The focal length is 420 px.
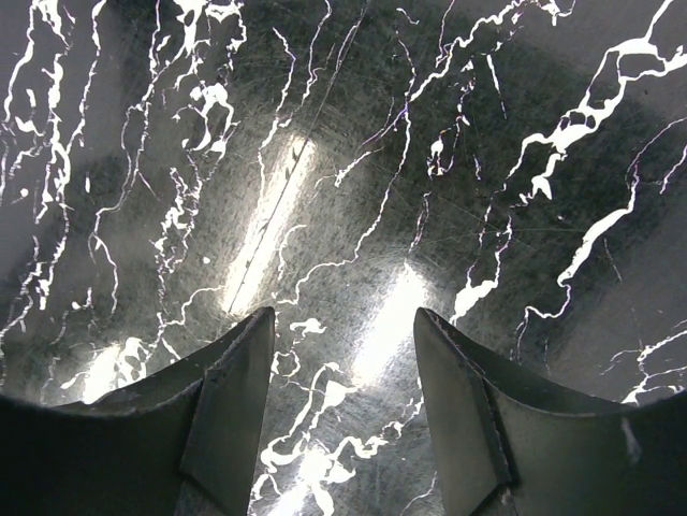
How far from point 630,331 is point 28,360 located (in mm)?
438

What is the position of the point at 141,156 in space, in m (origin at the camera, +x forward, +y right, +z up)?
(0.274, -0.135, 0.070)

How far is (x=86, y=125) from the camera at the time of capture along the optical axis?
11.00 inches

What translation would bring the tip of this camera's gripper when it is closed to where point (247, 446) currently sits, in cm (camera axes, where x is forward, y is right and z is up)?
(-4.0, -2.5, -2.9)

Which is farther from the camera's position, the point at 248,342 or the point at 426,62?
the point at 426,62

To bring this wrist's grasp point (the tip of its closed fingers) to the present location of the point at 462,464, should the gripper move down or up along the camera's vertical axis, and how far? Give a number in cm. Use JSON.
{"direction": "down", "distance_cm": 2.5}

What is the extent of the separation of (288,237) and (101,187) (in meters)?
0.14

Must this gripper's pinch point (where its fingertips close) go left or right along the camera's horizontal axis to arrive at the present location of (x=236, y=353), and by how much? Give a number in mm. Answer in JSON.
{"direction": "left", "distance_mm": 25}

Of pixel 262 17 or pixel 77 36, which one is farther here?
pixel 77 36

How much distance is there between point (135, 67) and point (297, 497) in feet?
1.02

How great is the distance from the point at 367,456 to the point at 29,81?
13.48 inches

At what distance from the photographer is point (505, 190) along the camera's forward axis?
0.22 m

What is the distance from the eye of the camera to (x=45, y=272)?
12.57 inches

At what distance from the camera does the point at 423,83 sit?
0.22 meters

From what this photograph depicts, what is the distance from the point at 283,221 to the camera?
0.846 ft

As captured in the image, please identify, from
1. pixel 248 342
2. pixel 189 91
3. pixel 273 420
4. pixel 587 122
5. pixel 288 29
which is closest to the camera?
pixel 248 342

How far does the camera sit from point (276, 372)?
0.28 meters

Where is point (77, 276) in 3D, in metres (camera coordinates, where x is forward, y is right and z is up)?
(0.312, -0.202, -0.011)

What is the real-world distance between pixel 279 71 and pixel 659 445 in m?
0.24

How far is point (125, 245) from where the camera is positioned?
29.4cm

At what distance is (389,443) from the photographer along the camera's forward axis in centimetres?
27.5

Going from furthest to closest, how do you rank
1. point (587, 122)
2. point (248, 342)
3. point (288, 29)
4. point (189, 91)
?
1. point (189, 91)
2. point (288, 29)
3. point (587, 122)
4. point (248, 342)

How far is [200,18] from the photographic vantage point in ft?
0.80

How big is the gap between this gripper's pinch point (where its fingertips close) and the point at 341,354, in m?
0.13

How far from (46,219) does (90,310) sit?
73 millimetres

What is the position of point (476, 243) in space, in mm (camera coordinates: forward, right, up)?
(231, 71, 10)

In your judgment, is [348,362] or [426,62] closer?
[426,62]
